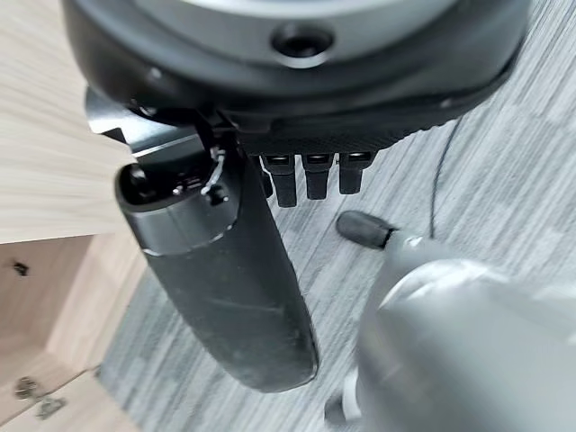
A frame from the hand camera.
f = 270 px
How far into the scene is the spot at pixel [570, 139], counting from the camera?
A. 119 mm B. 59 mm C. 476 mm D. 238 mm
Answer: C.
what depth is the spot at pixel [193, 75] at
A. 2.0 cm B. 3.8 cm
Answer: B.
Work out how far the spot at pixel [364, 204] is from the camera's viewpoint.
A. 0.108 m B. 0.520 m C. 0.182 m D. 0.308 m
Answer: B.
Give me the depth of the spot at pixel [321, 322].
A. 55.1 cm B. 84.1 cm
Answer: A.
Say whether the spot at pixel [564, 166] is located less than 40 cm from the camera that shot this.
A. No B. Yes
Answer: A.
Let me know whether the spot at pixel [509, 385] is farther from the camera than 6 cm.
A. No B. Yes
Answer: B.
